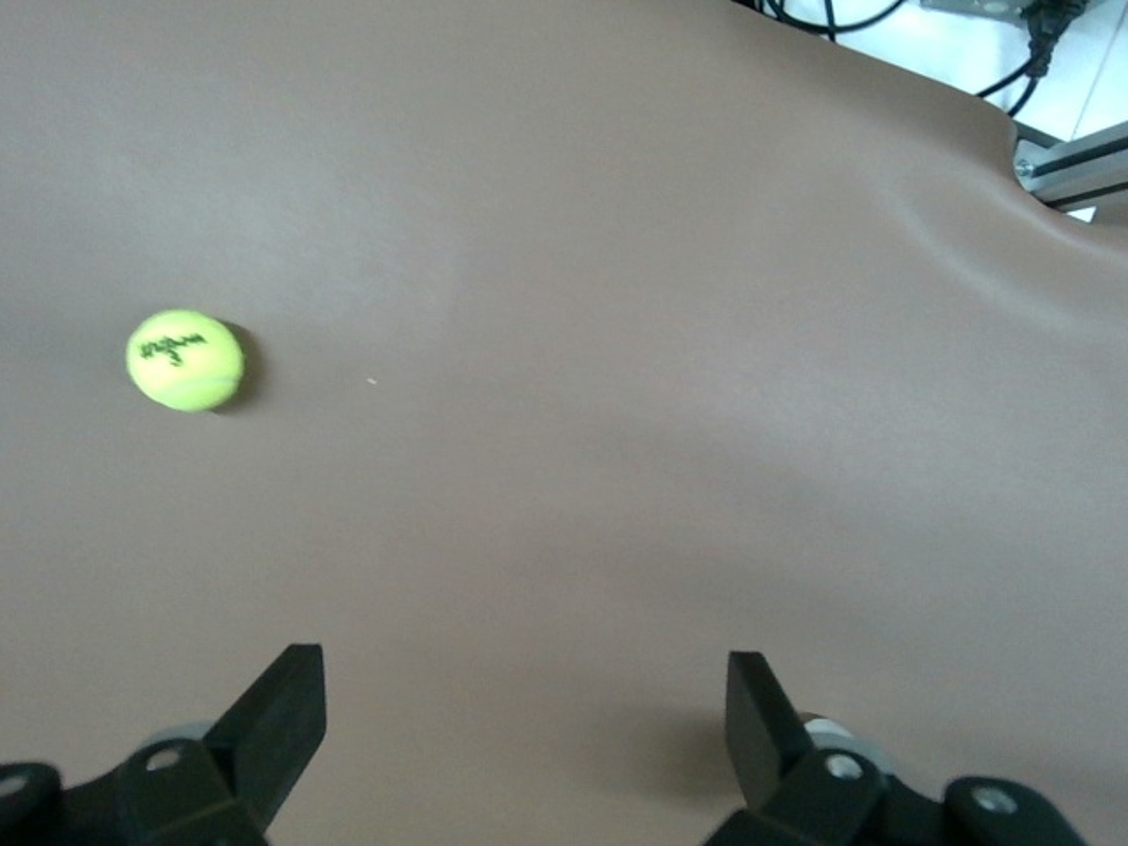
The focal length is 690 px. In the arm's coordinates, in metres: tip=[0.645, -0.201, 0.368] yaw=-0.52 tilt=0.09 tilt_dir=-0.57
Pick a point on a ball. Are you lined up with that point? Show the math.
Ball: at (182, 353)
Where the gripper would land: (516, 467)
Gap right in the picture ≈ -0.217 m
Gap up in the picture ≈ 0.090 m
Picture right, in the arm's axes = (cos(yaw), sin(yaw)) = (cos(-0.52), sin(-0.52)) = (0.868, -0.497)
Picture up, in the arm's axes = (-sin(yaw), cos(yaw)) = (0.497, 0.868)
Move = gap right × picture right + gap up × picture up = -0.217 × (0.868, -0.497) + 0.090 × (0.497, 0.868) = (-0.144, 0.186) m
New position = tip + move = (0.645, -0.201) + (-0.144, 0.186) = (0.501, -0.015) m
Length of the move = √((-0.144)² + 0.186²) = 0.235 m
Lined up (within 0.02 m)? 0.235 ≥ 0.02, so no
